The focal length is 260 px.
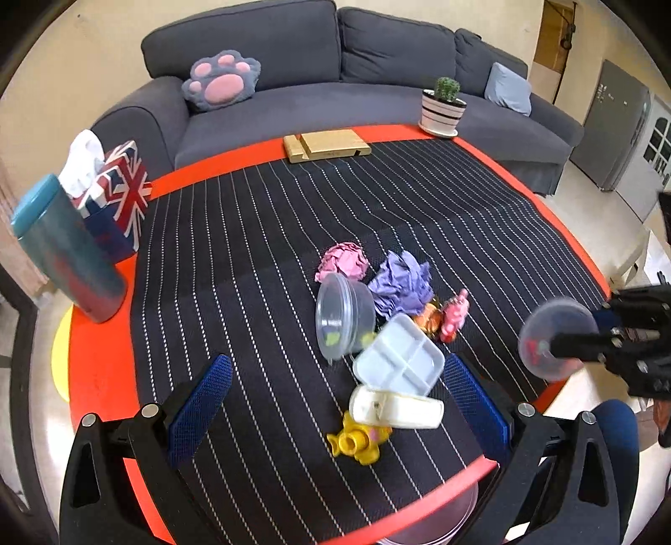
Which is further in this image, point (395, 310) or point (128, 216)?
point (128, 216)

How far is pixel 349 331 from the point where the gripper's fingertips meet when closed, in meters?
0.023

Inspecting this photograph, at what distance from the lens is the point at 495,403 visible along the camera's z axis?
6.8cm

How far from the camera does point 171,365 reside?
0.175 metres

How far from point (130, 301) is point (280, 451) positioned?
8.32 inches

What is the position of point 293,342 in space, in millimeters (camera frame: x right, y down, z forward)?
(-35, 46, 196)

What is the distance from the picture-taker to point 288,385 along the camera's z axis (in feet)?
0.579

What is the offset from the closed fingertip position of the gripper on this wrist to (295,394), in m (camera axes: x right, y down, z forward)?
(-0.031, 0.045, 0.042)

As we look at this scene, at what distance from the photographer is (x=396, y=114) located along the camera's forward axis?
0.619m

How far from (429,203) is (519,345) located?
22.1cm

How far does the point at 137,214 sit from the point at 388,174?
0.352 m

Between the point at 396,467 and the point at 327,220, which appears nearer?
the point at 396,467

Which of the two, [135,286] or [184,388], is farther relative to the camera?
[135,286]

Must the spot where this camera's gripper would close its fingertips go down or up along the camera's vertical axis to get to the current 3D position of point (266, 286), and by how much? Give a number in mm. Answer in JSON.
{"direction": "up", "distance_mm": 33}

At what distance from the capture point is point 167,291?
0.212 m

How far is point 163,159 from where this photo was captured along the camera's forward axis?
1.465ft

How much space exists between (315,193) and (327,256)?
13.6 cm

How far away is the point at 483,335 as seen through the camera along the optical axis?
20.3cm

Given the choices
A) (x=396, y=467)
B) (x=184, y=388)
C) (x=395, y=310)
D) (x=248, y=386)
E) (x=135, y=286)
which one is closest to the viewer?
(x=184, y=388)

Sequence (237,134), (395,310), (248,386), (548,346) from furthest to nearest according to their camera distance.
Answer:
1. (237,134)
2. (395,310)
3. (248,386)
4. (548,346)

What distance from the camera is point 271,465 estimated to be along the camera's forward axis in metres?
0.141

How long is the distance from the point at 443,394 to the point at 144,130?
0.686 m

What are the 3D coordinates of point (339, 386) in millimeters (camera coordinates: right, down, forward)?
(1, 75, 178)

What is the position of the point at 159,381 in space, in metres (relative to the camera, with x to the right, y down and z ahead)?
(-0.149, 0.081, 0.166)

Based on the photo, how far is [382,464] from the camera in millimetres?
144

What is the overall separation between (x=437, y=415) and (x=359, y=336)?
83 mm

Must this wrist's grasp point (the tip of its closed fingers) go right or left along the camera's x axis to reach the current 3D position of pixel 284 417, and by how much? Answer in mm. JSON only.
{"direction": "left", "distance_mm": 37}
